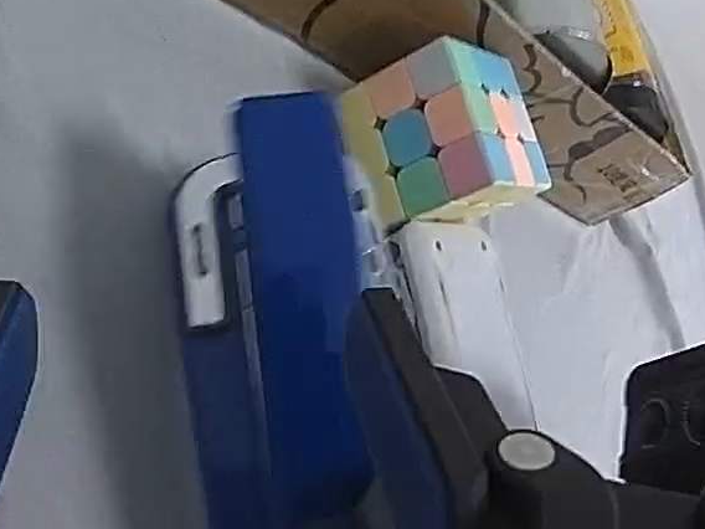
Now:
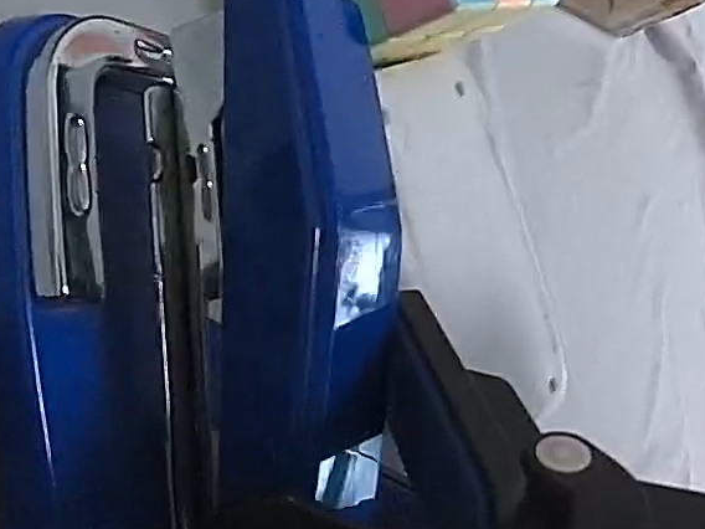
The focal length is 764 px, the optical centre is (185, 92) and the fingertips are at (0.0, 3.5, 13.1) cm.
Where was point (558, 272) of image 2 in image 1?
[542, 390]
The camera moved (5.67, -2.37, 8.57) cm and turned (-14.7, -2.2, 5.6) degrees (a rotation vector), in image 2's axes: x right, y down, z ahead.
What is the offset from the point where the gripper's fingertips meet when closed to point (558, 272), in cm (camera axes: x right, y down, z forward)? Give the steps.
In image 1: (542, 390)
Lens distortion: too large to triangulate
Depth ~ 24.1 cm
Right of the camera ~ 13.1 cm
Down from the camera ~ 6.3 cm
Offset = (right, down, depth) - fingertips = (13.1, 6.3, 24.1) - (0.0, 3.5, 13.1) = (13.1, 2.8, 11.0) cm
Between the fingers? no
